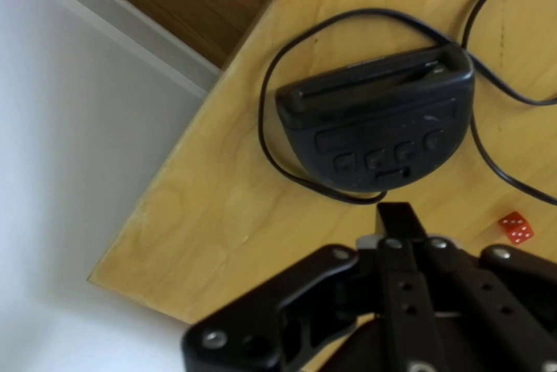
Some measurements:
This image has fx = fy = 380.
1. Set the gripper width for the red die at x=517, y=228: how wide is it? Roughly is fine.
around 18 millimetres
2. For this photo, is the red die at x=517, y=228 or the black digital clock at x=376, y=116 closer to the camera?
the black digital clock
